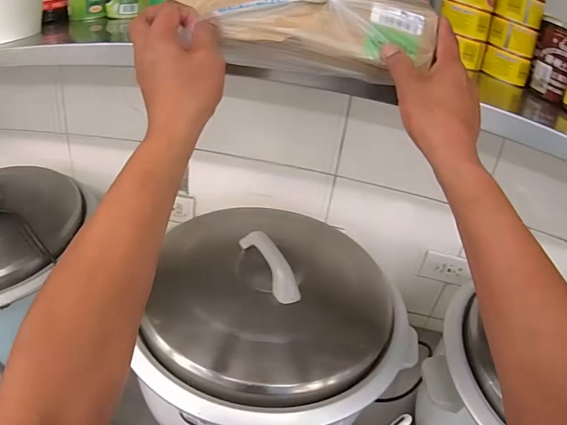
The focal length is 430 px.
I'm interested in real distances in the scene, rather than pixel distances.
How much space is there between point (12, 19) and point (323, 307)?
2.147 feet

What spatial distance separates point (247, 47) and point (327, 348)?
42.8cm

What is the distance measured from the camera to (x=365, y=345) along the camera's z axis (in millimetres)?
608

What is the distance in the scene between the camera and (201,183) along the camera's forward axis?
0.918 metres

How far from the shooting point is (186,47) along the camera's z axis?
0.332 m

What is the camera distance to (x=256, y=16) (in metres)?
0.359

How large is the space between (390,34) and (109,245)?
1.008 ft

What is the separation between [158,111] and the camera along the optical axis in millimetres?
319

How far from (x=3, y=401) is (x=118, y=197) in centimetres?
15.8

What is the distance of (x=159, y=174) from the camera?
30.1cm

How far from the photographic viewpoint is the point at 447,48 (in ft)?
1.121

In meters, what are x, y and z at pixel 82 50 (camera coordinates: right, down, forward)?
(-0.398, -0.349, 0.762)

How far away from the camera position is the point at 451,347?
58.3 centimetres

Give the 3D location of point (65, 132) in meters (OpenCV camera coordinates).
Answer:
(-0.495, -0.202, 0.885)

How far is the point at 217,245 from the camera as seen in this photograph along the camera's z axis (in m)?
0.649

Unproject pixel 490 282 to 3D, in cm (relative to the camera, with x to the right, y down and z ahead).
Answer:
(14.5, 4.4, 27.0)
